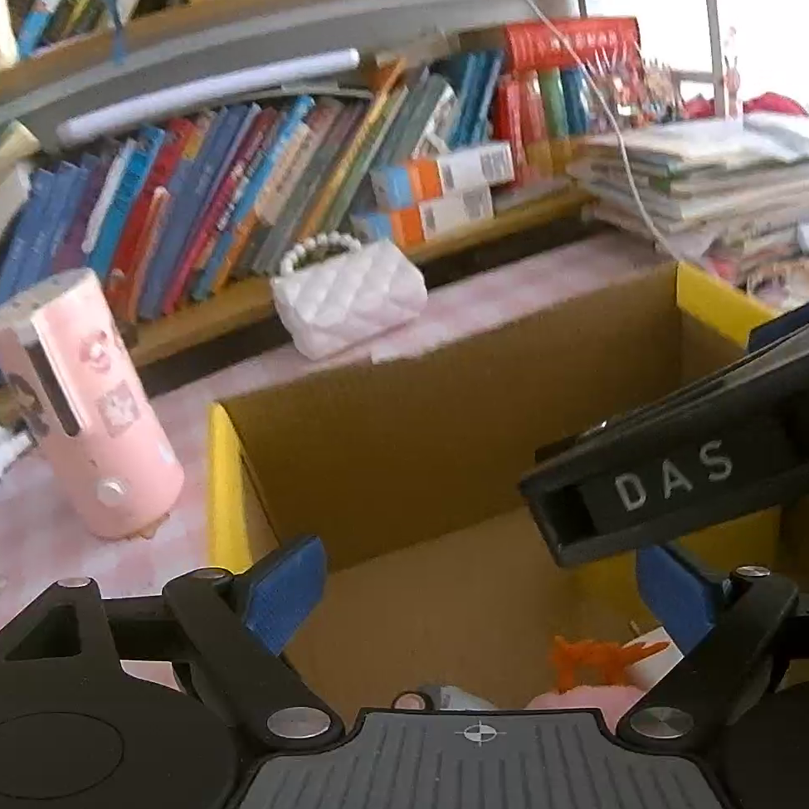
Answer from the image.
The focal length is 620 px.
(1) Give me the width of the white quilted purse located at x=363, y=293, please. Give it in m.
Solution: Around 0.128 metres.
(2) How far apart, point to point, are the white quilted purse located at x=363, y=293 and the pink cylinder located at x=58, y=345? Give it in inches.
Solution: Around 10.9 inches.
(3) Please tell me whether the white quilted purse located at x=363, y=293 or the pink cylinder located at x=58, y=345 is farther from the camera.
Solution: The white quilted purse.
